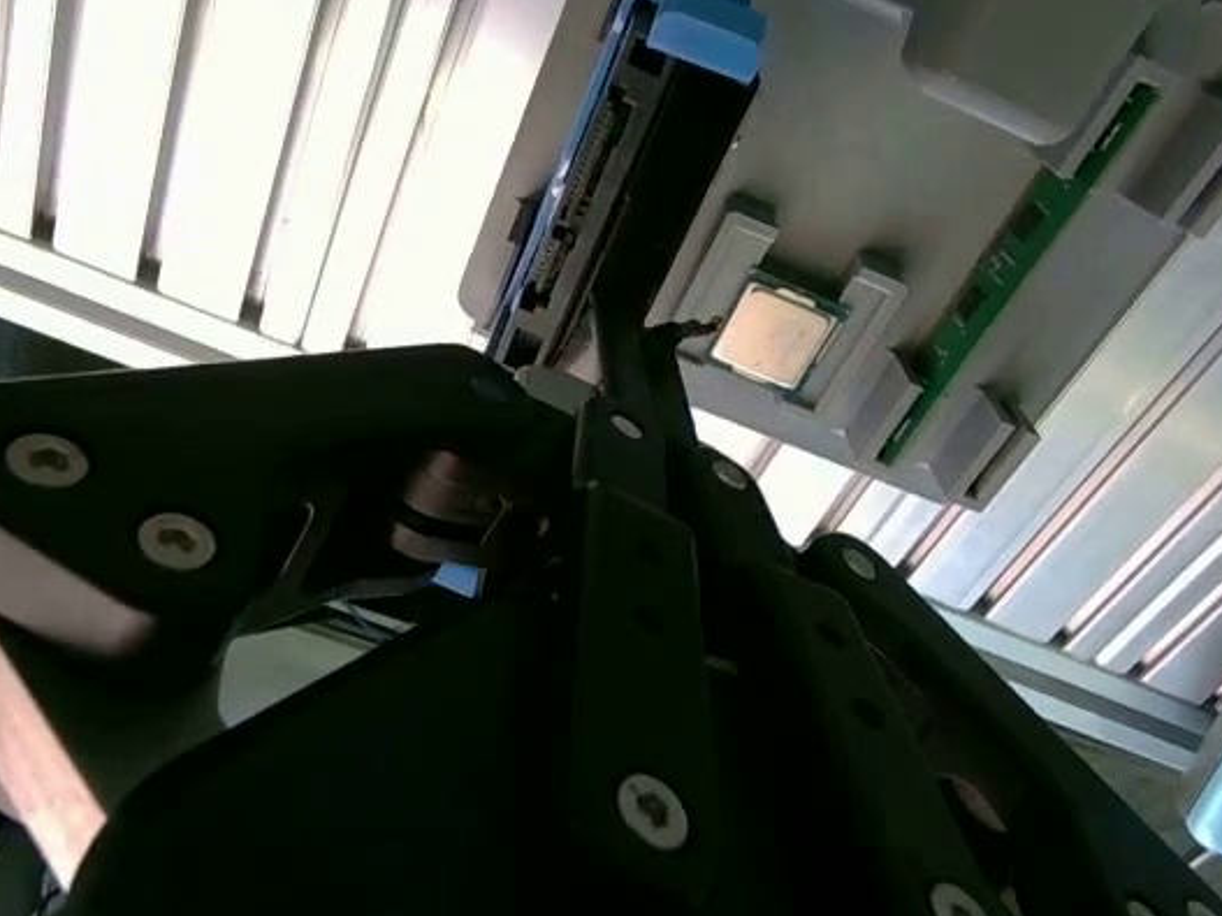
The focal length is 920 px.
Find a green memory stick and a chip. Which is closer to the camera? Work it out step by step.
Green memory stick: pixel (1016, 265), depth ≈ 27.6 cm
Chip: pixel (773, 335), depth ≈ 30.5 cm
Depths: 27.6 < 30.5
Answer: green memory stick
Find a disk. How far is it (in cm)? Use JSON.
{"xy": [657, 140], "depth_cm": 14.6}
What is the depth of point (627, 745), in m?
0.069
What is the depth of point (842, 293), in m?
0.300
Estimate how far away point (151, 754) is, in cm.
6.9
